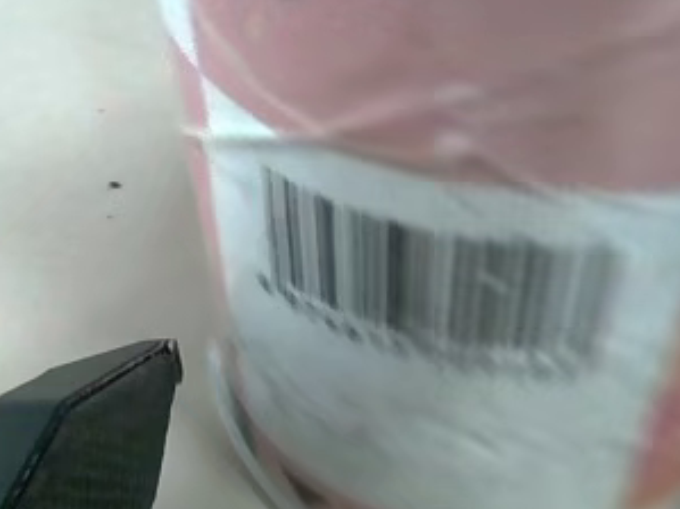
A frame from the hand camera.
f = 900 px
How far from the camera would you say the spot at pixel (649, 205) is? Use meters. 0.059 meters.
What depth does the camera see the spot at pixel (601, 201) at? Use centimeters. 5.8 centimeters.
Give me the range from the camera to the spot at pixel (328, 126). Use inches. 2.4 inches.
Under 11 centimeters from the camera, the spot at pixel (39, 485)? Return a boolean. True
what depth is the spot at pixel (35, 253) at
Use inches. 5.2 inches.
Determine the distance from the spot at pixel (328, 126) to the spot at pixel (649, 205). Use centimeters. 2.2 centimeters.
